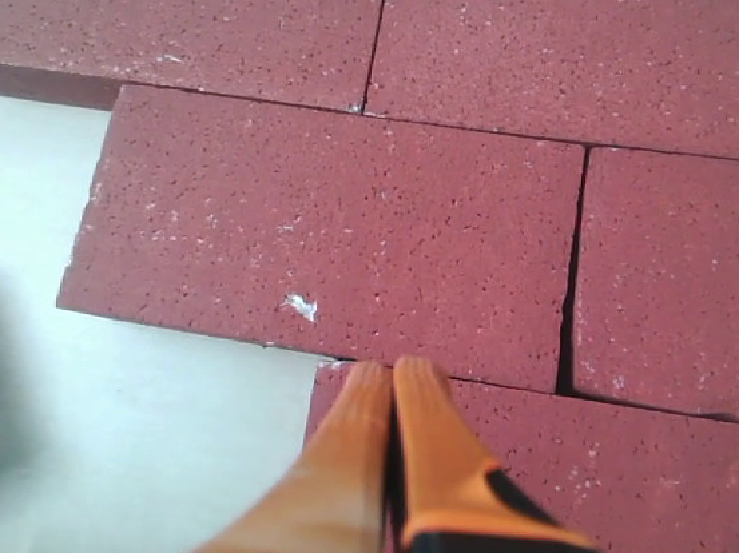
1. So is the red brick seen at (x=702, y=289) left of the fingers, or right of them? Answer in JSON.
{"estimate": "right"}
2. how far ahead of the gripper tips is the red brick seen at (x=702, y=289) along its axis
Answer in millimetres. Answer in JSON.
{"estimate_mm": 165}
